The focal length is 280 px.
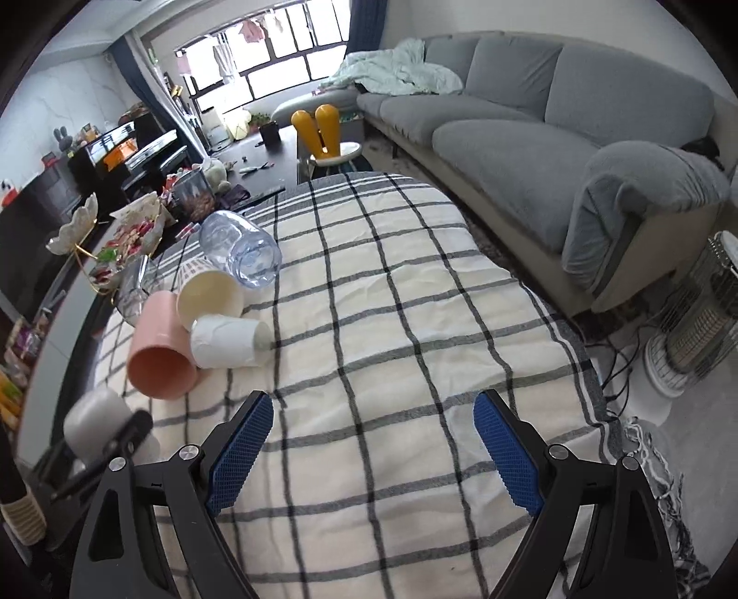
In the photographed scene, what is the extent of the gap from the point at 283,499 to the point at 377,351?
0.14m

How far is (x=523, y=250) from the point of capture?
0.66m

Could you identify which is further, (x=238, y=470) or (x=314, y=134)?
(x=314, y=134)

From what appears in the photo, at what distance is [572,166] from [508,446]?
0.76 metres

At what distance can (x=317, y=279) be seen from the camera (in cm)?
28.9

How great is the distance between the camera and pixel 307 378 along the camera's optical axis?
221mm

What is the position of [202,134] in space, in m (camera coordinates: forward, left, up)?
(3.039, 2.569, 2.741)

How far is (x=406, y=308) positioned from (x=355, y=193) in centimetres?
22.6

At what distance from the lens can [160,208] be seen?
1.699 ft

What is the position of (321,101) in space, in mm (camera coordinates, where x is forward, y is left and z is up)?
(1750, 412, 1712)

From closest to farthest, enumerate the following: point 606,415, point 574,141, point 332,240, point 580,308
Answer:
1. point 606,415
2. point 332,240
3. point 580,308
4. point 574,141

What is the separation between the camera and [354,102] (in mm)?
1736

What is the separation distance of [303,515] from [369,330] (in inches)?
6.15

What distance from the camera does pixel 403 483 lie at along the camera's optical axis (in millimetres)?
160

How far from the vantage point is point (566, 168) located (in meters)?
0.50

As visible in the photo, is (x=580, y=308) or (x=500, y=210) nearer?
(x=580, y=308)

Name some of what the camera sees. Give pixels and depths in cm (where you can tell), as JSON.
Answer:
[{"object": "clear plastic jug", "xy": [242, 251]}, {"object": "patterned cream cup", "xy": [210, 292], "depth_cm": 23.9}, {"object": "white paper cup", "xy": [229, 343], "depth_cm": 21.0}, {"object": "checked cloth", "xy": [392, 299], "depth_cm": 25.5}, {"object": "grey sofa", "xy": [531, 138], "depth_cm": 64.6}, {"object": "pink cup", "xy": [159, 350]}]

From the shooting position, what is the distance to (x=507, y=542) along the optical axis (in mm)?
120
